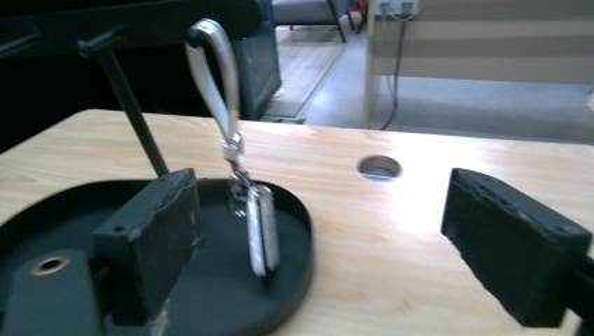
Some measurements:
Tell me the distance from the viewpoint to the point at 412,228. Its depth is about 279 mm.
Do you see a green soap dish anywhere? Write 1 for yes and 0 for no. 0
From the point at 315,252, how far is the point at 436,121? Approximately 1622 mm.
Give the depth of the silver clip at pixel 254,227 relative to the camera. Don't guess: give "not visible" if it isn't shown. About 229 mm from the camera.
